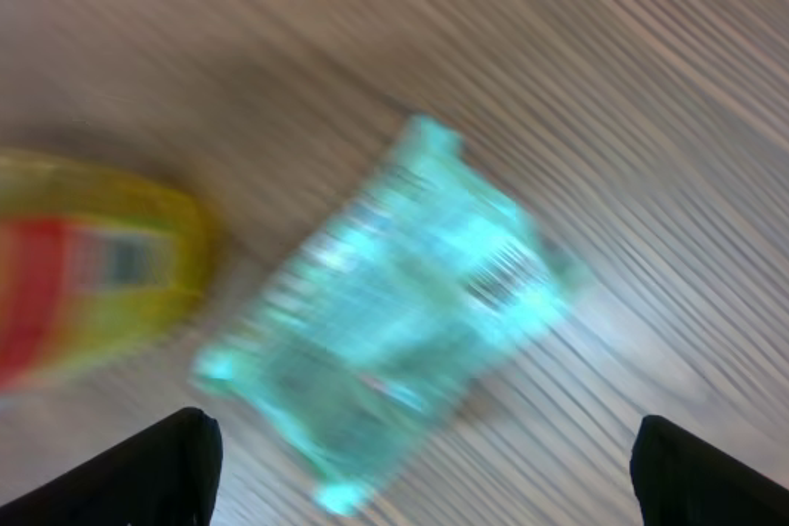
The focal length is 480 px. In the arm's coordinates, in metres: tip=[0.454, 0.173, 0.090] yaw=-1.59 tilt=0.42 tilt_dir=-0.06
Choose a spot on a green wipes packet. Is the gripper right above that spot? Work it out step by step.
Green wipes packet: pixel (410, 296)
Where the gripper would land: (416, 352)
Gap right in the picture ~ -0.002 m
Gap up in the picture ~ 0.020 m
Picture right, in the arm's axes = (cos(yaw), sin(yaw)) = (cos(-1.59), sin(-1.59)) = (-0.019, -1.000)
Picture up, in the arm's axes = (-sin(yaw), cos(yaw)) = (1.000, -0.019)
Move = gap right * picture right + gap up * picture up = -0.002 * (-0.019, -1.000) + 0.020 * (1.000, -0.019) = (0.020, 0.002) m
Target = tip + move = (0.454, 0.173) + (0.020, 0.002) = (0.474, 0.175) m
Length of the move = sqrt(0.020**2 + 0.002**2) = 0.02010 m
Lined up (within 0.02 m)? 0.02010 >= 0.02, so no
